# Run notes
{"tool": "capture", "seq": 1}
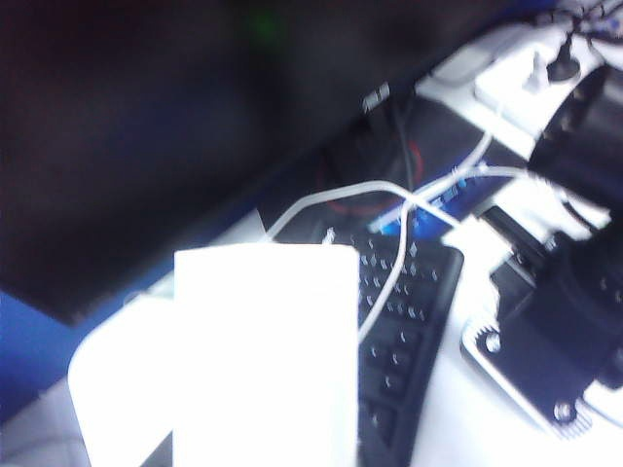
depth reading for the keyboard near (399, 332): 35.7 cm.
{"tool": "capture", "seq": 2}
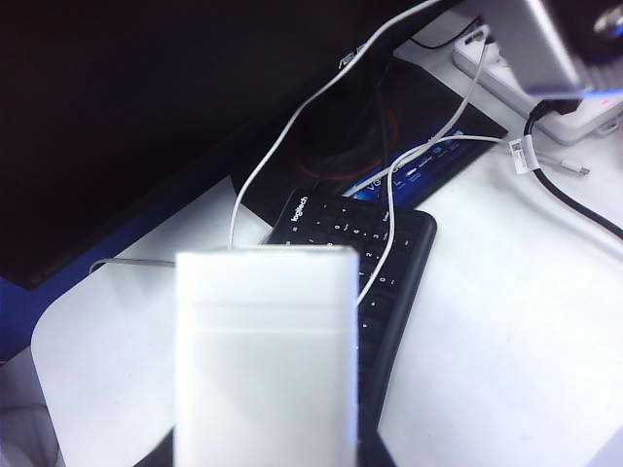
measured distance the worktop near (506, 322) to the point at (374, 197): 16.3 cm.
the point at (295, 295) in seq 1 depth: 8.0 cm.
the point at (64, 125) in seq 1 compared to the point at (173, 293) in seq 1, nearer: The point at (64, 125) in seq 1.
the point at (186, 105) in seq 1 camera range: 28.5 cm.
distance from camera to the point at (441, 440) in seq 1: 34.1 cm.
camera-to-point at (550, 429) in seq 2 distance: 31.5 cm.
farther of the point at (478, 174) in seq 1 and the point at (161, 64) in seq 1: The point at (478, 174) in seq 1.
